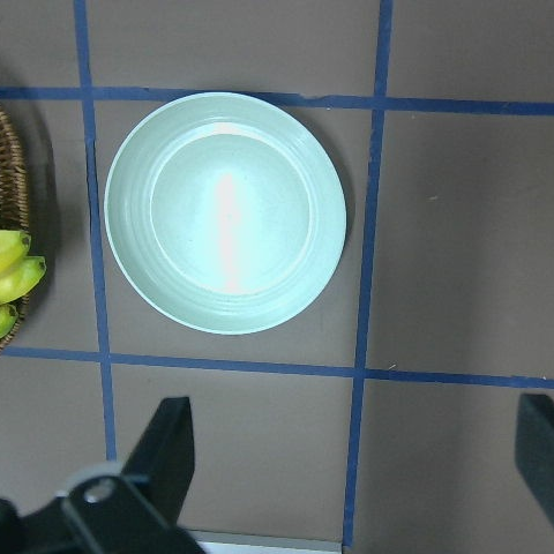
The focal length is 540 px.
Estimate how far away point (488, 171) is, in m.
0.44
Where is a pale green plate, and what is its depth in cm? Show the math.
Pixel: (227, 219)
Opposite edges: (225, 92), (225, 332)
Apparent size = 332 - 92 = 240 px
True size ≈ 19.7 cm
Distance from the camera = focal length · true size / apparent size = 540 · 19.7 / 240 = 44.3 cm
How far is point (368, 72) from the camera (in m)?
0.42
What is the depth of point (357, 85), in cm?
42.7
